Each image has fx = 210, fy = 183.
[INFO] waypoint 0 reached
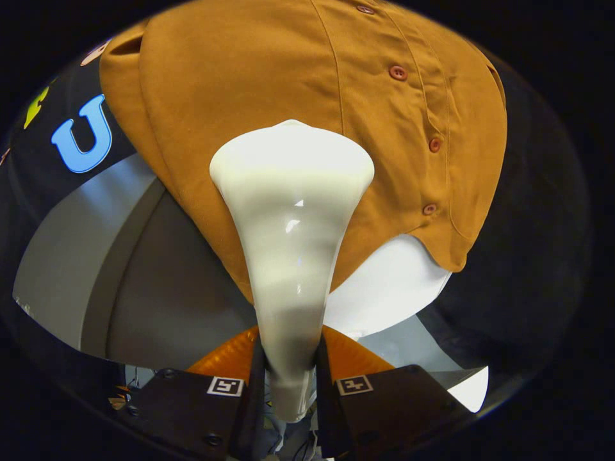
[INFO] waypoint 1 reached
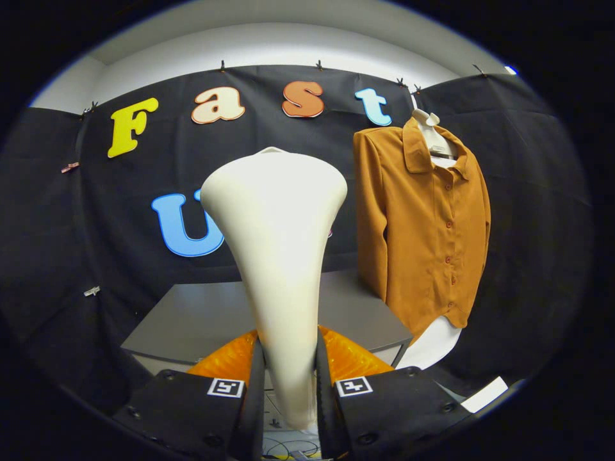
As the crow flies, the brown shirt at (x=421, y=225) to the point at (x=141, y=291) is 111.8 cm.
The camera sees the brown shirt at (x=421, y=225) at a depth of 40.3 cm.
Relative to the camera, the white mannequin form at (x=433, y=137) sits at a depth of 40.5 cm.
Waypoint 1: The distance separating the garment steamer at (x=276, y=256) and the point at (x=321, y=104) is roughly 100.9 cm.
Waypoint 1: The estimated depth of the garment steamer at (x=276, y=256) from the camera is 10.0 cm.
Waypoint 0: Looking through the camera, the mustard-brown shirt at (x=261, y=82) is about 10.0 cm away.
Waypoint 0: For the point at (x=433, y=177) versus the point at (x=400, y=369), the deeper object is the point at (x=433, y=177).
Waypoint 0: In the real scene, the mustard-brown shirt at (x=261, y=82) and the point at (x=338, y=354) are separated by 19.1 cm, point to point.
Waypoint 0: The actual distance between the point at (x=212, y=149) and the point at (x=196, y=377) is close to 14.9 cm.
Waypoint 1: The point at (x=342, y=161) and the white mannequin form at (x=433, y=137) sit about 53.3 cm from each other.
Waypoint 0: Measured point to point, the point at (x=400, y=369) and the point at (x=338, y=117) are 17.0 cm apart.
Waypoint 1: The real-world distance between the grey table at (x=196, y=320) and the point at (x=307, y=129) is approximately 90.0 cm.
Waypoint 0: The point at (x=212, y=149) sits 12.1 cm from the camera.
